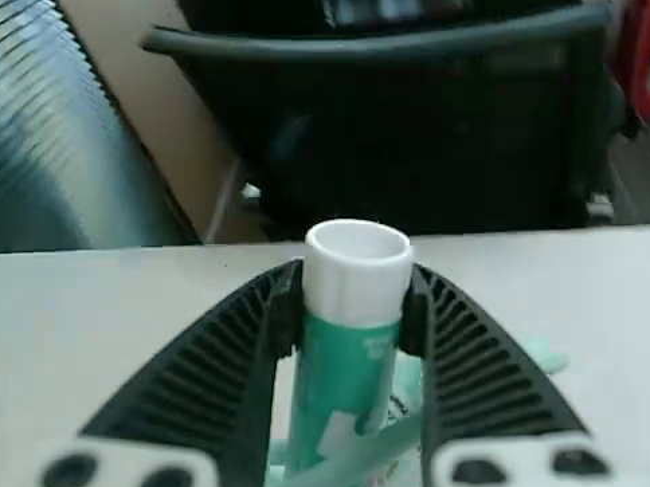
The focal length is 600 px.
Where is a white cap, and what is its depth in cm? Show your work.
Position in the image: (357, 271)
Edge pixels: (303, 269), (410, 279)
Apparent size = √((410 - 303)² + (279 - 269)²) = 107 px
Actual size ≈ 2.2 cm
Depth = focal length × actual size / apparent size = 600 × 2.2 / 107 = 12.3 cm
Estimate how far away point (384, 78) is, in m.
0.626
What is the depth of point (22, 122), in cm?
103.5
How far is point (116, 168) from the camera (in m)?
1.262
